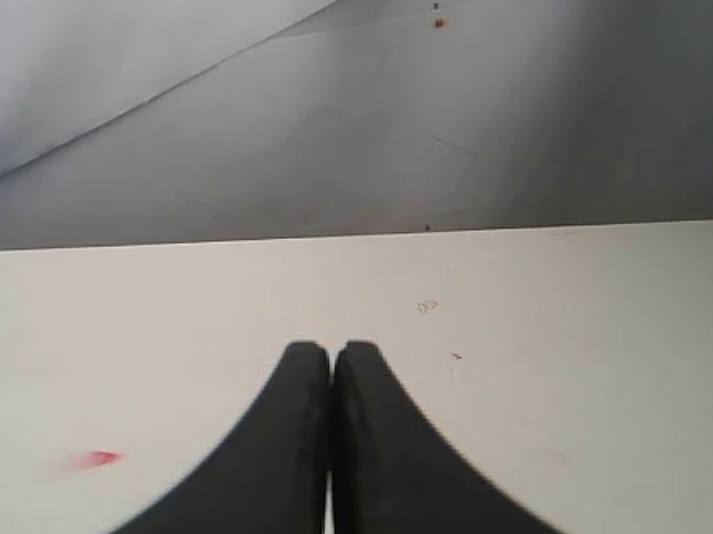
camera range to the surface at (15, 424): 48.1cm
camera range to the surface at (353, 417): 9.3cm
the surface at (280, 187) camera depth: 95.1cm
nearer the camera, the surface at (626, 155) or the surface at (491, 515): The surface at (491, 515)
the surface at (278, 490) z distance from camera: 7.6cm
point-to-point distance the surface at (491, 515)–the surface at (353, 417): 2.4cm
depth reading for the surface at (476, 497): 7.7cm
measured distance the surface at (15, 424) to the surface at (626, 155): 74.1cm
